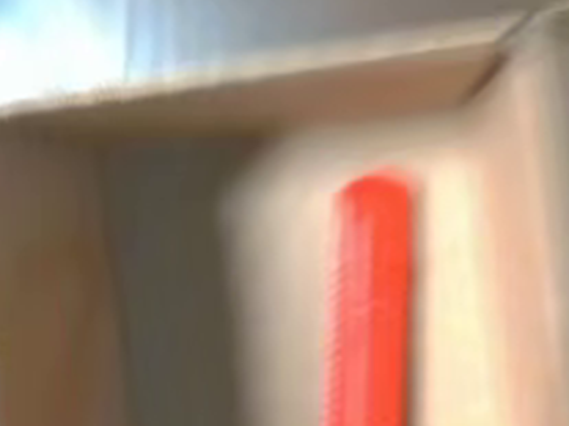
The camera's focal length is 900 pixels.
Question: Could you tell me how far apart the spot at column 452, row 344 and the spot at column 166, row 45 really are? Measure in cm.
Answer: Approx. 15.4 centimeters.

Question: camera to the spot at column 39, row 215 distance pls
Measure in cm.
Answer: Approx. 28.8 centimeters.

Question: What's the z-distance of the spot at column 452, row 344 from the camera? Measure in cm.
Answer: Approx. 32.4 centimeters.

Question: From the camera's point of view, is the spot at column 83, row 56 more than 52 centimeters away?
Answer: No.

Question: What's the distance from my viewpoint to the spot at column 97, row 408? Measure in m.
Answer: Approx. 0.308 meters.

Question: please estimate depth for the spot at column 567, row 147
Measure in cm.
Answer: Approx. 22.9 centimeters.

